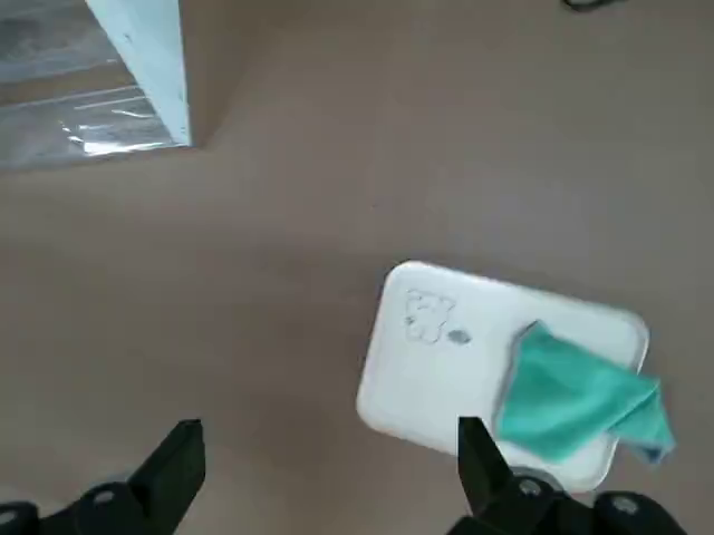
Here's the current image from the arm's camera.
From the lens, the green cloth @ [575, 397] is about 471mm away.
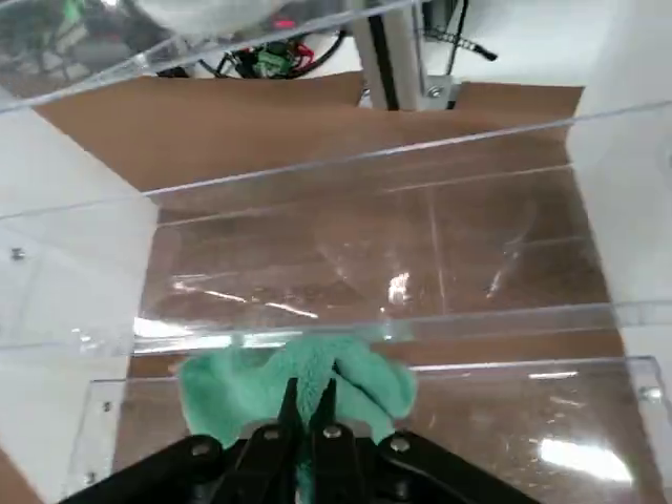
From the lens, the point at [48, 410] is about 260mm away.
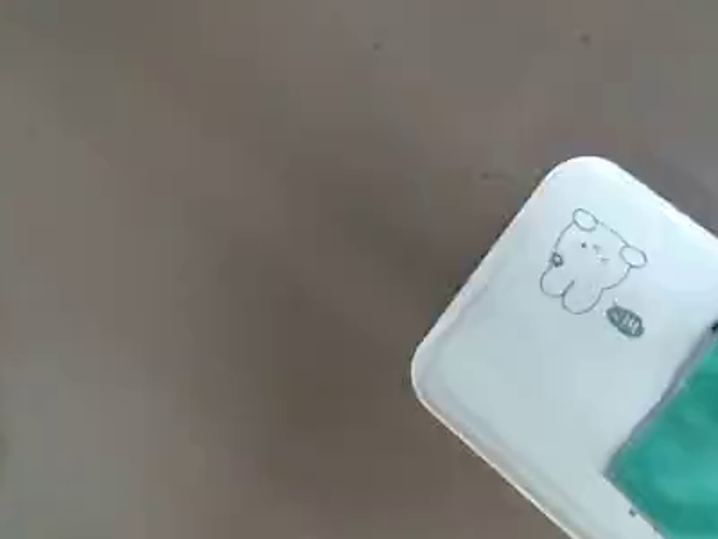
From the lens, the point at [311, 54] is about 560mm away.
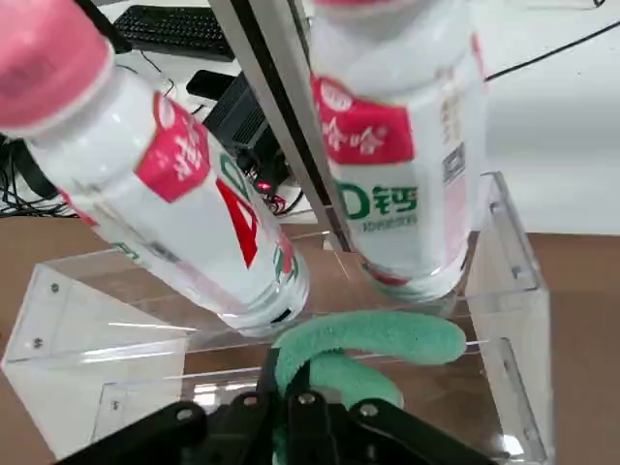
From the lens, the point at [264, 315] is about 215mm away.
